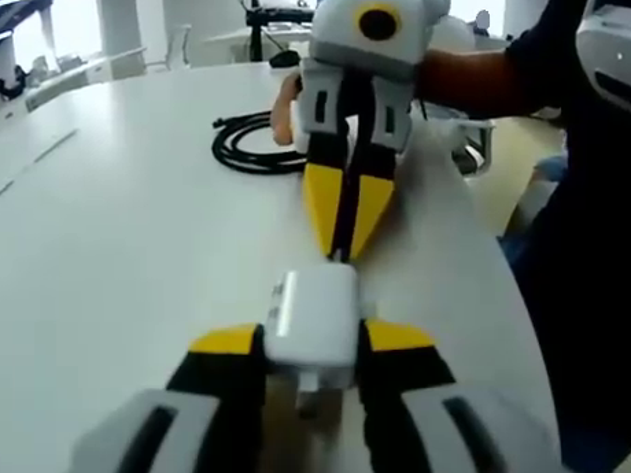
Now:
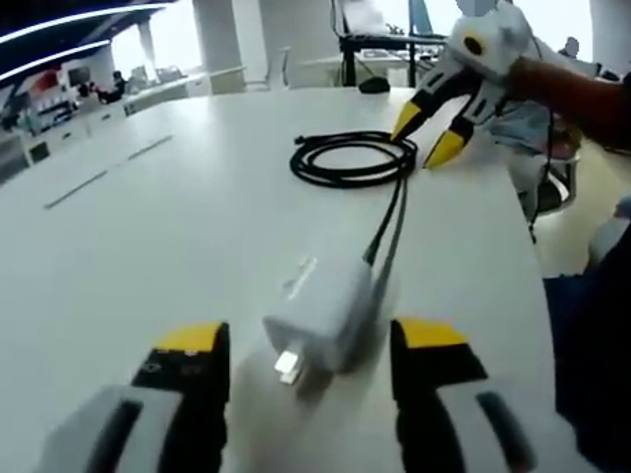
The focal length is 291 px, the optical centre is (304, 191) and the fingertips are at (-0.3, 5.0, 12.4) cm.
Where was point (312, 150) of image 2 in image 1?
[233, 133]
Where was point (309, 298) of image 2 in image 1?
[304, 327]
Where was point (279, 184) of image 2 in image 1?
[203, 174]
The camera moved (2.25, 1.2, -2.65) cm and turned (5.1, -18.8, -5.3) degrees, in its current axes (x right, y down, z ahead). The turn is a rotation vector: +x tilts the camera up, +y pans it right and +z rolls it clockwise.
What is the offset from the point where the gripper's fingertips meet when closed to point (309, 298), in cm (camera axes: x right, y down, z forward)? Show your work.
In image 1: (304, 327)
Lens distortion: small
Without the rotation = (304, 327) rotated by (-5.1, 18.8, 5.3) degrees = (390, 372)
Disparity in x = 390 − 309 = 81 px
Pixels from centre = 390 − 304 = 86 px
Depth = (focal length × move right − pixels from centre × move ahead) / disparity = (291 × 2.25 − 86 × (-2.65)) / 81 = (654.75 − (-227.9)) / 81 = 882.65 / 81 = 10.9 cm
Right of the camera ≈ 0.2 cm
Down from the camera ≈ 4.2 cm
From the fingertips = (right, down, depth) − fingertips = (0.2, 4.2, 10.9) − (-0.3, 5.0, 12.4) = (0.5, -0.8, -1.5) cm
Between the fingers? yes
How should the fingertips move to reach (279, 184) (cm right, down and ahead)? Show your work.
In image 1: (203, 174)
Lens distortion: too large to triangulate
Depth by eye ≈ 29.6 cm
Right of the camera = (x − centre x) × depth / focal length = (279 − 304) × 29.6 / 291 = -2.5 cm
Down from the camera = (y − centre y) × depth / focal length = (184 − 191) × 29.6 / 291 = -0.7 cm
From the fingertips = (right, down, depth) − fingertips = (-2.5, -0.7, 29.6) − (-0.3, 5.0, 12.4) = (-2.2, -5.7, 17.2) cm
Between the fingers? no
